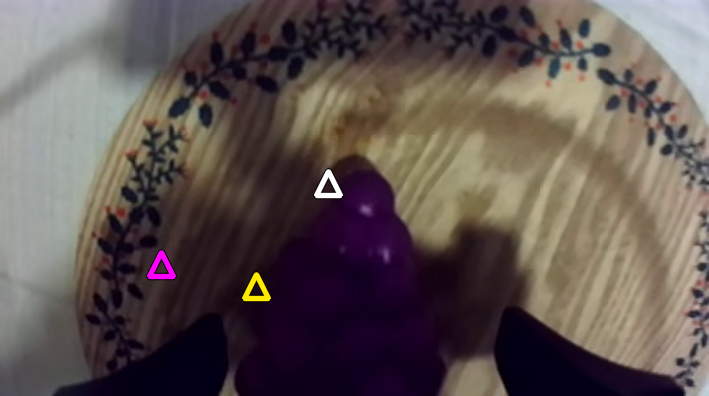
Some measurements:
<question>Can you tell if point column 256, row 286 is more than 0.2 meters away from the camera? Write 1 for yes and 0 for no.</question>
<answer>0</answer>
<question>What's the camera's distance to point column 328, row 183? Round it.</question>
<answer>The camera is 0.14 meters from point column 328, row 183.</answer>
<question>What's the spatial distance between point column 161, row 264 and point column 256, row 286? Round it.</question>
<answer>About 0.04 meters.</answer>
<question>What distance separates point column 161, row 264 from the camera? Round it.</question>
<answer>Roughly 0.15 meters.</answer>
